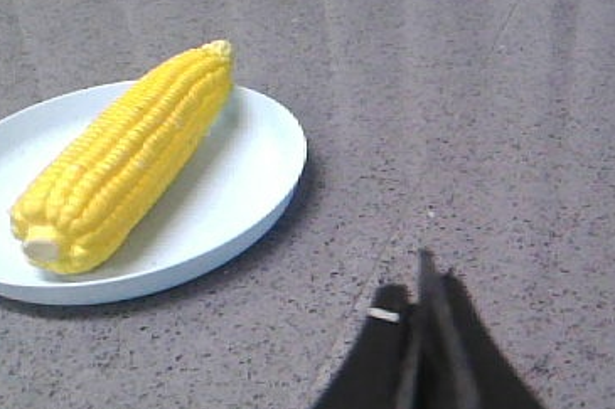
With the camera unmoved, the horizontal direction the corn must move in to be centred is right.
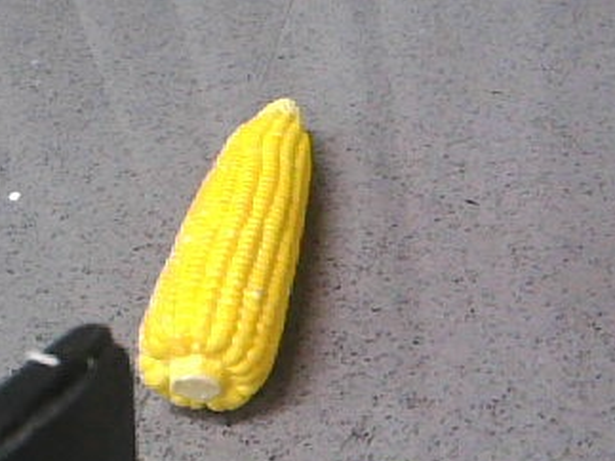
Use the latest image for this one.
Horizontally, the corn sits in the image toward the left.
